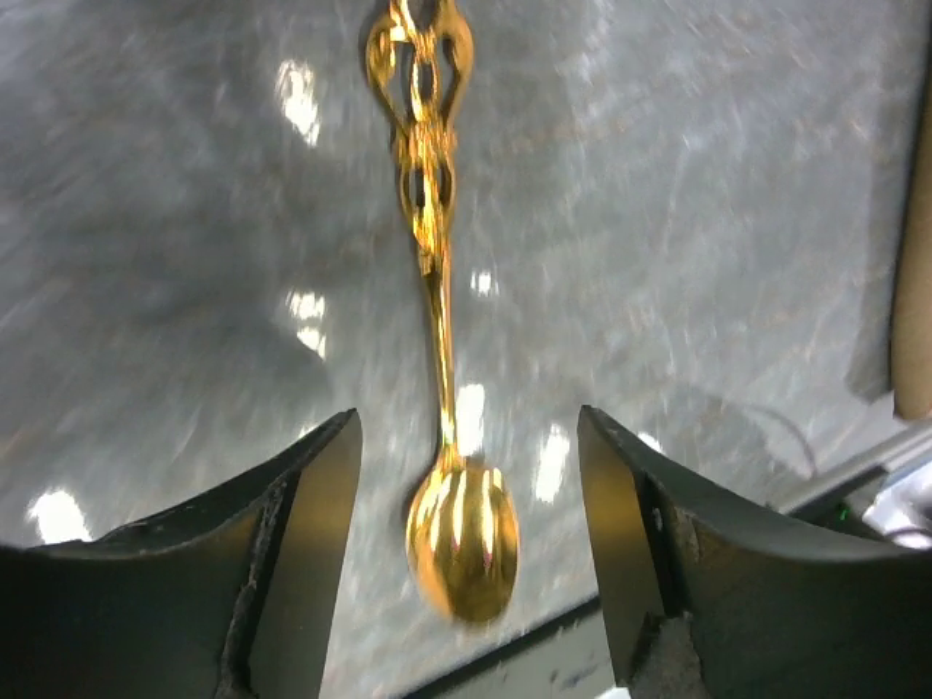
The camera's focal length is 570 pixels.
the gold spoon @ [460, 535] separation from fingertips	5.8 cm
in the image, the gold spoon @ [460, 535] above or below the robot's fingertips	below
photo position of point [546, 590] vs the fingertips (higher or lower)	lower
